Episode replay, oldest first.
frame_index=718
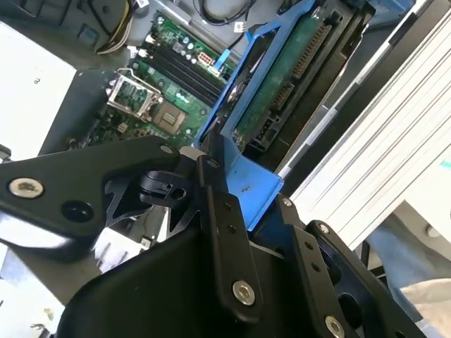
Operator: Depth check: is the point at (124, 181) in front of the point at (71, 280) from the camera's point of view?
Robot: nope
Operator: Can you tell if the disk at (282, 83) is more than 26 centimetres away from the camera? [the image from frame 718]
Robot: nope
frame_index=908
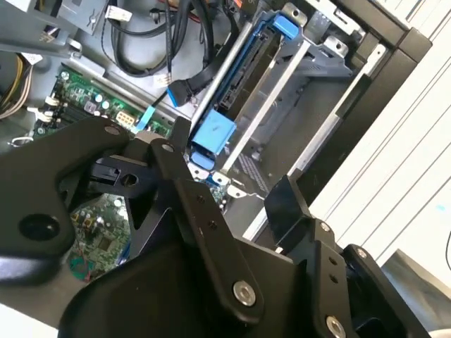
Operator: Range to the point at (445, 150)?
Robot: about 38.6 centimetres
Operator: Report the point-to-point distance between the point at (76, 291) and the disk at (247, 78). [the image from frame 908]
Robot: about 16.6 centimetres
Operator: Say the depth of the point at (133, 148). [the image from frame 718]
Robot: about 9.7 centimetres
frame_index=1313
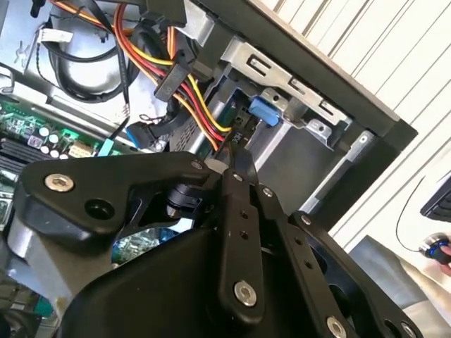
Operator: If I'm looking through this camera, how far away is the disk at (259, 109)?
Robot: about 15.1 centimetres
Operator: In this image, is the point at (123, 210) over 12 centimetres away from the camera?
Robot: nope
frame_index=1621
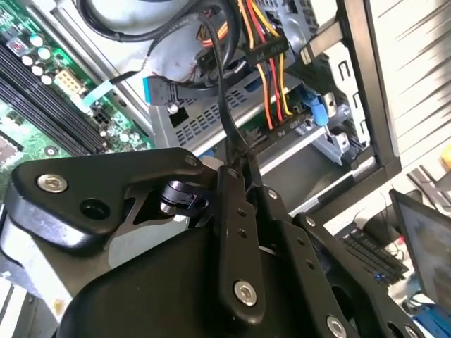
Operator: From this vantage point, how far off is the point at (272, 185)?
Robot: about 25.8 centimetres
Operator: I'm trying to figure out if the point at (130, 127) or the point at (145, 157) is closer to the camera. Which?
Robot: the point at (145, 157)
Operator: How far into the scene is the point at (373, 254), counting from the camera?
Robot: about 79.2 centimetres
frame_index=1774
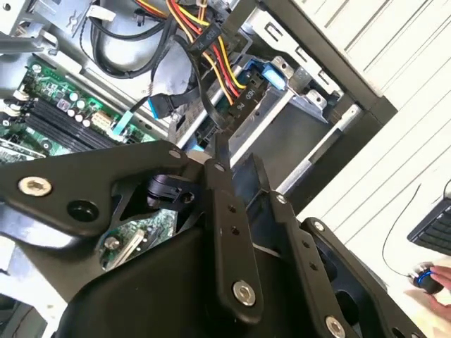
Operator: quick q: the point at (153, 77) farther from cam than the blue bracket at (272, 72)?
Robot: yep
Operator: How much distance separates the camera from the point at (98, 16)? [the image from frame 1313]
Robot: about 16.4 centimetres
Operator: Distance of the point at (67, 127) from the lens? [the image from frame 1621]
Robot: about 26.8 centimetres
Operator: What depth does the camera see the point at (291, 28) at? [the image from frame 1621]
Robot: about 18.9 centimetres
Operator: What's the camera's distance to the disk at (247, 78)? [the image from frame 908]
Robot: about 19.2 centimetres
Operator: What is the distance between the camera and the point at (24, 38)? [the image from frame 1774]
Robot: about 25.0 centimetres
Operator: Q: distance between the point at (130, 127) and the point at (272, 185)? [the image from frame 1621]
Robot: about 15.9 centimetres
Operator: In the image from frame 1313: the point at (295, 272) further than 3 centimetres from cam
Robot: yep
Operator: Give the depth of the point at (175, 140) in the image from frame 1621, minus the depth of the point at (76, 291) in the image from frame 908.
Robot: 15.0 centimetres
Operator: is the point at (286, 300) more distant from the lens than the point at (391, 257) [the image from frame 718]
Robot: nope
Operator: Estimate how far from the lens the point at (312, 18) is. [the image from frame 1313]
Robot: about 28.6 centimetres
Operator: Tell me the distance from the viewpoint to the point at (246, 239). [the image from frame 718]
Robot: about 8.1 centimetres
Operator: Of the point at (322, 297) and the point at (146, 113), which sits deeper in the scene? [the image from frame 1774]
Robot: the point at (146, 113)
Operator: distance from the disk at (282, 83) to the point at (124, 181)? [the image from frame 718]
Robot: about 8.4 centimetres
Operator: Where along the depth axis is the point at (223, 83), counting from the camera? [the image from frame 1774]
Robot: about 19.2 centimetres
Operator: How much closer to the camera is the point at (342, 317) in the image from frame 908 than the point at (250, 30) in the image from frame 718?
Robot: 27.8 centimetres
